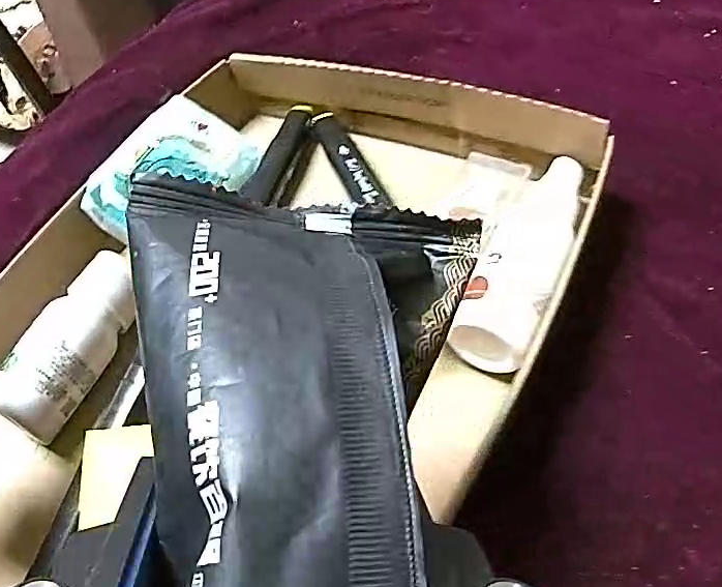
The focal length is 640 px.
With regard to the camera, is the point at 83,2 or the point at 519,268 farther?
the point at 83,2

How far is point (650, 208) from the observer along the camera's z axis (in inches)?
10.15

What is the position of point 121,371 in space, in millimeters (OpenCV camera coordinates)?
(-97, 31, 245)

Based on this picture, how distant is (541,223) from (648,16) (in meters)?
0.23

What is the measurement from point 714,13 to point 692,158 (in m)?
0.16

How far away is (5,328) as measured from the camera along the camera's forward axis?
24.9 cm

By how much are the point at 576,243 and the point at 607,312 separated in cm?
4.1

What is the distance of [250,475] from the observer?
8.1cm

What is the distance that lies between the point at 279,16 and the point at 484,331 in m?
0.30

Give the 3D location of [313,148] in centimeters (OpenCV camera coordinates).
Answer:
(-2.2, -7.1, 30.6)

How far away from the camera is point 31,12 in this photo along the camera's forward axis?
4.968 feet

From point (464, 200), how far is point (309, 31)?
201 mm

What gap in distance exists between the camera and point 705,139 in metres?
0.28

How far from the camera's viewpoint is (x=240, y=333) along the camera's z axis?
0.10 meters

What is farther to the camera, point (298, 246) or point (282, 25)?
point (282, 25)

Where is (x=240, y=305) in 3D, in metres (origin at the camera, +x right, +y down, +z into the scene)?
(-0.019, 0.002, 0.098)

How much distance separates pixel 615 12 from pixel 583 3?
0.02 m

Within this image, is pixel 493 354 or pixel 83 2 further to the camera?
pixel 83 2

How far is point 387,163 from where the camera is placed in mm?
297

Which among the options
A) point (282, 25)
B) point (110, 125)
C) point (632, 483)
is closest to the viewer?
point (632, 483)

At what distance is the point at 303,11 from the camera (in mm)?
407

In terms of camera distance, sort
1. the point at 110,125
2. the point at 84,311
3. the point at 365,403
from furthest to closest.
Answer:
the point at 110,125
the point at 84,311
the point at 365,403

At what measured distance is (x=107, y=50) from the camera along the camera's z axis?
1284 millimetres
